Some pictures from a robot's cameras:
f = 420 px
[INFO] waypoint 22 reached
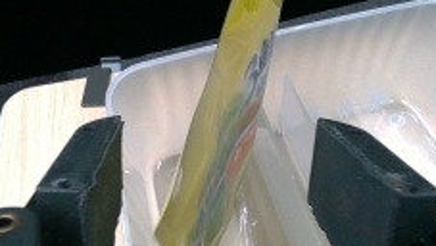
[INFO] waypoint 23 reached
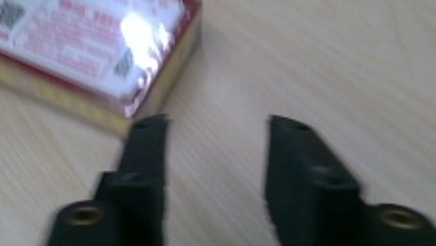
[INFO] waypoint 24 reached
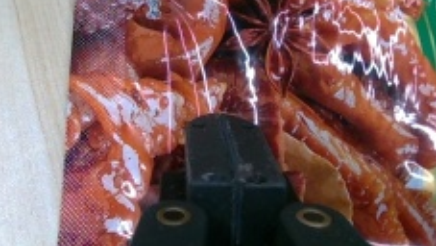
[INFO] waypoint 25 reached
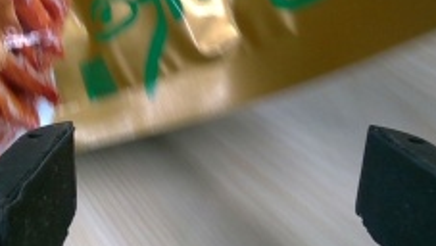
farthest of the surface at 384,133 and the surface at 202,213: surface at 202,213
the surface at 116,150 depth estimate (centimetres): 17.2
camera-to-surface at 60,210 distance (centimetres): 7.7
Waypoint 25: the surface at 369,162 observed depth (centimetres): 9.5
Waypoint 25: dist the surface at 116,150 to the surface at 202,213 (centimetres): 4.7
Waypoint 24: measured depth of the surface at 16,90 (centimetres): 11.6
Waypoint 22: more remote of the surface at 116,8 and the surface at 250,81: surface at 116,8
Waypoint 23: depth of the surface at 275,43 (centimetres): 18.2
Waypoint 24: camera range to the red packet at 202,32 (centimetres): 12.7
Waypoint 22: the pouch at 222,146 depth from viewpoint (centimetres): 14.7
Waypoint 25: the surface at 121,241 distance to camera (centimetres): 15.1
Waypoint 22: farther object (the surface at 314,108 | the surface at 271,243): surface at 314,108
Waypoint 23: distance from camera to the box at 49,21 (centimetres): 15.7
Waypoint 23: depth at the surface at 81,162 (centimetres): 15.7
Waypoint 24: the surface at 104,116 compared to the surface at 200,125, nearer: surface at 200,125
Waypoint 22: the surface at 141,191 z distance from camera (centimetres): 28.2
